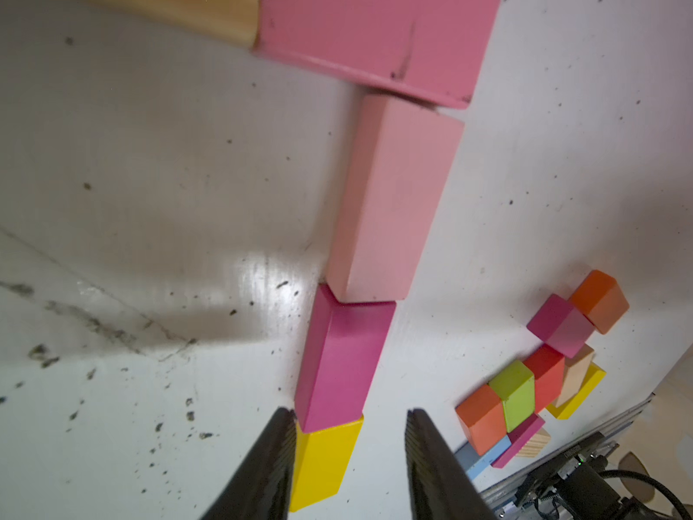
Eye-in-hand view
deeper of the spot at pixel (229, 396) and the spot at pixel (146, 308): spot at pixel (229, 396)
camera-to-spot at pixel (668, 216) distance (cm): 21
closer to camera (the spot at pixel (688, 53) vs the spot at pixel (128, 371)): spot at pixel (128, 371)
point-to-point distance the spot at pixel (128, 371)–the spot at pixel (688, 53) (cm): 27
